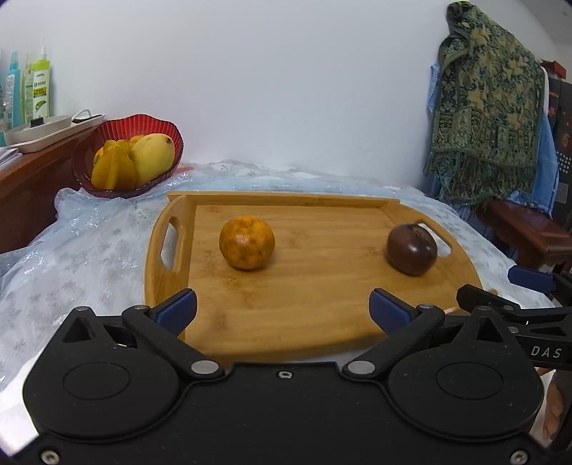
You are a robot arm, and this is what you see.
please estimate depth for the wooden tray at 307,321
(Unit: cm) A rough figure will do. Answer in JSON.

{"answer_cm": 21}

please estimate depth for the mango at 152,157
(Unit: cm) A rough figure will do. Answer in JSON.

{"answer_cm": 38}

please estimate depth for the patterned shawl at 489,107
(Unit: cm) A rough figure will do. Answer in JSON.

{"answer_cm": 58}

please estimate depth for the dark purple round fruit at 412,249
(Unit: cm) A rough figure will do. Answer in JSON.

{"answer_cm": 27}

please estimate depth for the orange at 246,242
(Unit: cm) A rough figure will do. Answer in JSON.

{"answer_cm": 24}

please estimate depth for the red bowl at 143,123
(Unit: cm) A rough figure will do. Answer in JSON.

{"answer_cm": 47}

